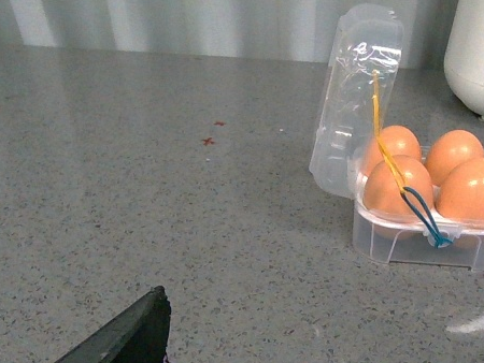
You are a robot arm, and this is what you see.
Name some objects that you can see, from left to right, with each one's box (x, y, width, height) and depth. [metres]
1. brown egg: [360, 126, 62, 50]; 0.288 m
2. brown egg: [362, 156, 71, 66]; 0.255 m

